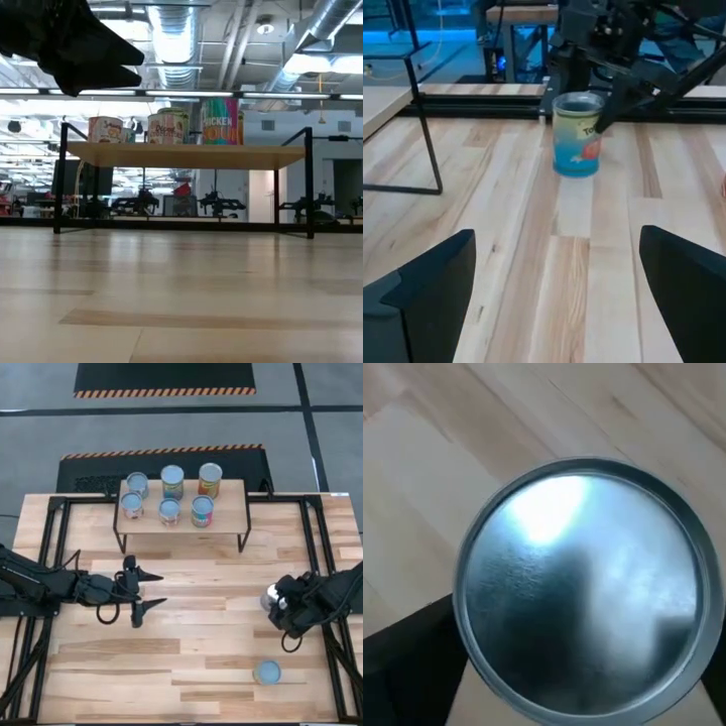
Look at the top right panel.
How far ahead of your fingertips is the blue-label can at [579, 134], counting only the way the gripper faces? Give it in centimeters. 31.7 cm
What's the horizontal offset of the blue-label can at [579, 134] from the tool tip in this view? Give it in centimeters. Right by 5.6 cm
